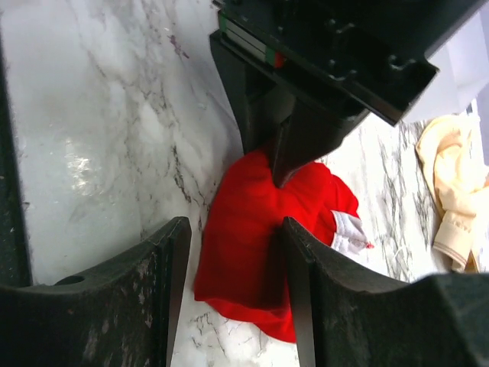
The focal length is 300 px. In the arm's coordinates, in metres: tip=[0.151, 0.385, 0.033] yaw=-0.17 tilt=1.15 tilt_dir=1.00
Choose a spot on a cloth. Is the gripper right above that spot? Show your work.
Cloth: pixel (240, 279)
Where the gripper would land: (235, 224)
Offset right in the image ~ -0.001 m
Offset up in the image ~ -0.025 m
Image right, in the arm's axes = (cos(yaw), sin(yaw)) = (cos(-0.17), sin(-0.17)) = (0.986, -0.169)
Image up, in the arm's axes = (-sin(yaw), cos(yaw)) = (0.169, 0.986)
Move = offset right * image right + offset up * image up = -0.001 * (0.986, -0.169) + (-0.025) * (0.169, 0.986) = (-0.005, -0.024) m
Goal = tip + move = (0.151, 0.385) + (-0.005, -0.024) = (0.146, 0.361) m
Distance to move = sqrt((-0.005)**2 + (-0.024)**2) = 0.025 m
Lined up (within 0.02 m)? 0.025 >= 0.02, so no
